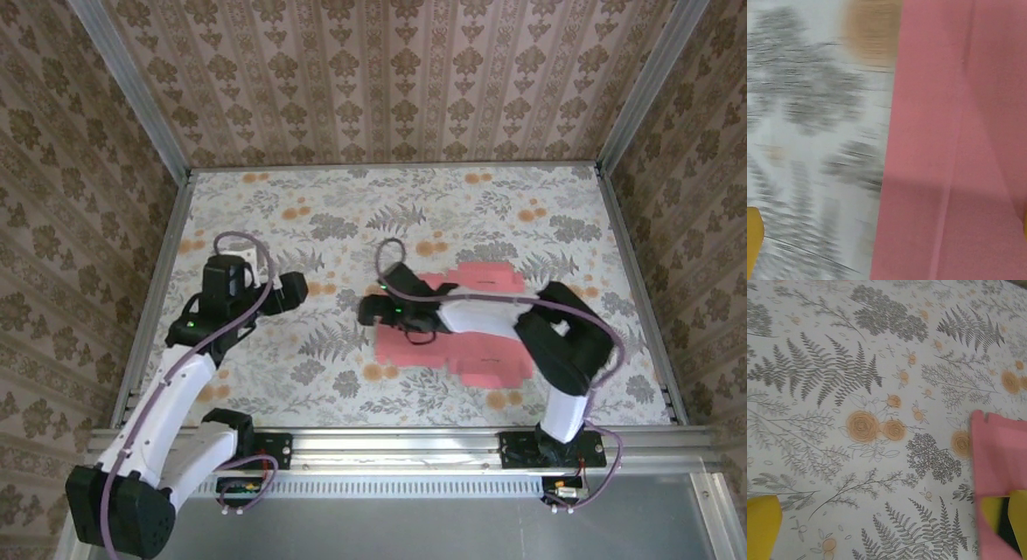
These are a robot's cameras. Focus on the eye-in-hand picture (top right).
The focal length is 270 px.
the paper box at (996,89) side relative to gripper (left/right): right
